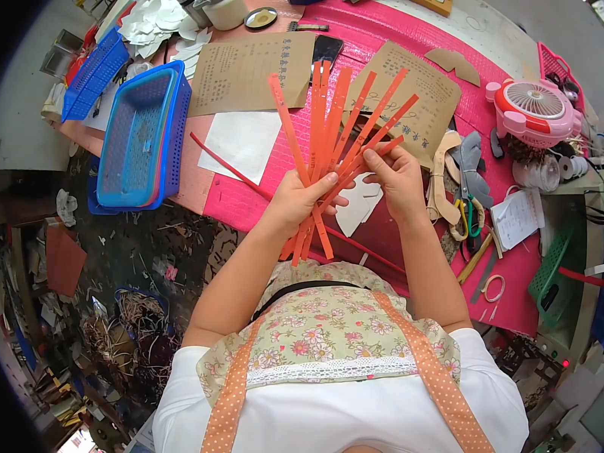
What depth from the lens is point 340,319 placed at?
24.7 centimetres

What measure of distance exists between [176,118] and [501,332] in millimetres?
2204

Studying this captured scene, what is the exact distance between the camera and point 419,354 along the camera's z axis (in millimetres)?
180

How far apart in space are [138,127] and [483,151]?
3.344 ft

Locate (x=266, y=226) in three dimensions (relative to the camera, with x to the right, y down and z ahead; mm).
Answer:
(-45, 0, 293)

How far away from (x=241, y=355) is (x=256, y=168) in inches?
17.22

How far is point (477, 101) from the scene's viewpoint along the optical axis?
17.85 inches

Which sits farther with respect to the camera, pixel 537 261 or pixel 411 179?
pixel 537 261

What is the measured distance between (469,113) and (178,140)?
800 millimetres

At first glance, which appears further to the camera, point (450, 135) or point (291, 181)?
point (450, 135)

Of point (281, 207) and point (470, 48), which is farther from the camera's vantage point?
point (470, 48)

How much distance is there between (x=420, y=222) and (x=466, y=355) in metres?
0.190

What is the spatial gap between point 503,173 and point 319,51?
61.9 cm

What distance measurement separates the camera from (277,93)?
28.2 cm

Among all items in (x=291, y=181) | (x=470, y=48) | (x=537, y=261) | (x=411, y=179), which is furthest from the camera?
(x=537, y=261)

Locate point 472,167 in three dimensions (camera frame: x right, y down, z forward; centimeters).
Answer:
(41.8, -14.6, 44.6)

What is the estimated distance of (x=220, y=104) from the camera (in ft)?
1.737

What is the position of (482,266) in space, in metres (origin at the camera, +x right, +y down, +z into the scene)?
(0.500, 0.116, 0.497)

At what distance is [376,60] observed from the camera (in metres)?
0.462

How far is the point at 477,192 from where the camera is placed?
439mm

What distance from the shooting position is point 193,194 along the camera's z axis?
0.575 metres

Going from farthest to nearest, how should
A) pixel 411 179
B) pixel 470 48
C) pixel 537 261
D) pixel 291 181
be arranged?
1. pixel 537 261
2. pixel 470 48
3. pixel 291 181
4. pixel 411 179

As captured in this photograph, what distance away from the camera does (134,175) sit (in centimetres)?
55.1
